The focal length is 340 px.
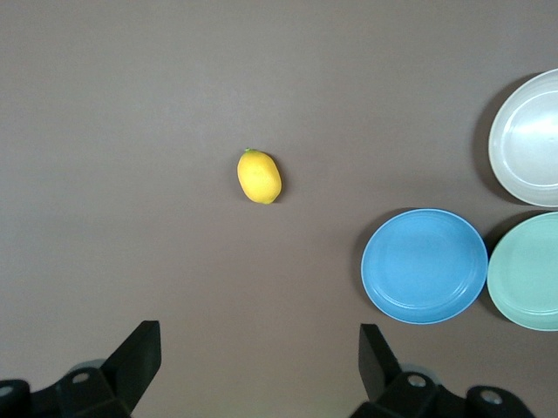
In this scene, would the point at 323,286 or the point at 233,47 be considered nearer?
the point at 233,47

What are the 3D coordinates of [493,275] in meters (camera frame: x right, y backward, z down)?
(0.338, -0.536, 0.101)

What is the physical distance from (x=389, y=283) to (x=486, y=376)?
0.800 ft

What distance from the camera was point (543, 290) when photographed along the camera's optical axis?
53.8 centimetres

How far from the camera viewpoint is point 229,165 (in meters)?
0.568

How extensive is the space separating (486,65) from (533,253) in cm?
30.0

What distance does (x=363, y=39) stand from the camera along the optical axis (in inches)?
20.03

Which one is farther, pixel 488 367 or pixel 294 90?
pixel 488 367

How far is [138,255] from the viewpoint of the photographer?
24.33 inches

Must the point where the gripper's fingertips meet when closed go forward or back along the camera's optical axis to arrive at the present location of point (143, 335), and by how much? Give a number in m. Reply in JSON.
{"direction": "back", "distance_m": 0.030}

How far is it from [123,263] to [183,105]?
1.014ft

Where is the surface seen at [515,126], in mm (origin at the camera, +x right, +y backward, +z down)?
(351, -502, -129)

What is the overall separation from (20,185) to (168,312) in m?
0.359

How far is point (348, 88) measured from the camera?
52.4cm

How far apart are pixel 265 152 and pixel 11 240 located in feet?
1.704

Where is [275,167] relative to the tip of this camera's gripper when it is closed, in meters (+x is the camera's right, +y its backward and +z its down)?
(0.000, -0.368, -0.133)

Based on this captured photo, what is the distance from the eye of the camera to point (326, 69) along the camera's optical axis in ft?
1.714

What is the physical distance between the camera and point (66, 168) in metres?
0.600

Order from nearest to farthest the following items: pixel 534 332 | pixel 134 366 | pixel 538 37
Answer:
pixel 134 366 < pixel 538 37 < pixel 534 332

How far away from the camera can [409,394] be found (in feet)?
0.324

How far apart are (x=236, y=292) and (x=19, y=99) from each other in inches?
20.04

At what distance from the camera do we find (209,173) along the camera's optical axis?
57.5 centimetres

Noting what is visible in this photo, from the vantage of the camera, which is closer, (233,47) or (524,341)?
(233,47)

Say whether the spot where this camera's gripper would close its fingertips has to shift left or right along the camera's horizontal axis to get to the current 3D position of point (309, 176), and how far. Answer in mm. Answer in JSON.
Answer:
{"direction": "right", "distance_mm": 57}

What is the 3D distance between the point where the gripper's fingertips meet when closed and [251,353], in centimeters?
50.9

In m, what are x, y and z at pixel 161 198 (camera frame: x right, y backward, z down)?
(-0.211, -0.592, -0.026)

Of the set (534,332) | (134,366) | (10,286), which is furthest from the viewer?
(10,286)
